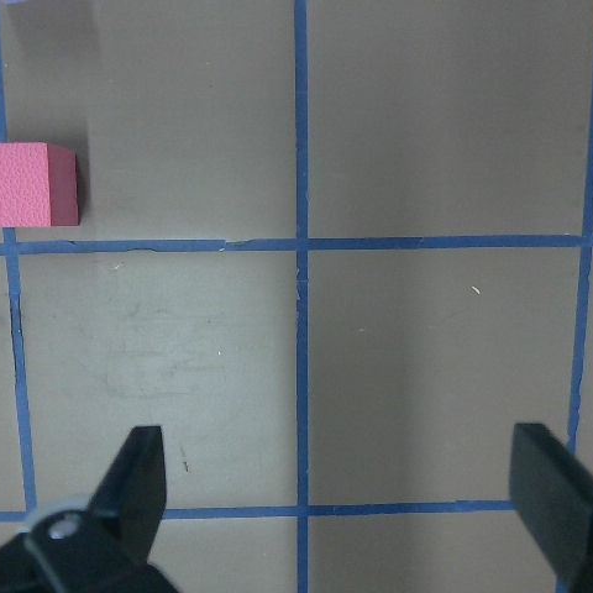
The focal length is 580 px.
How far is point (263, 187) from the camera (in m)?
0.473
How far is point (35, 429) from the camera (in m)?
0.500
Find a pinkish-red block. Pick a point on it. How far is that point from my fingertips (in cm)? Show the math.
Where the fingertips would meet: at (337, 434), depth ~ 15.9 cm
Pinkish-red block: at (20, 184), depth ~ 41.0 cm
Forward = object depth - fingertip depth = 41.0 - 15.9 = 25.1 cm
Right of the fingertips ~ -20.7 cm
Down from the fingertips ~ -11.6 cm
Distance = sqrt(forward**2 + right**2 + down**2) = sqrt(25.1**2 + (-20.7)**2 + (-11.6)**2) = 34.5 cm
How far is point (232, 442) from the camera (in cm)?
50.7
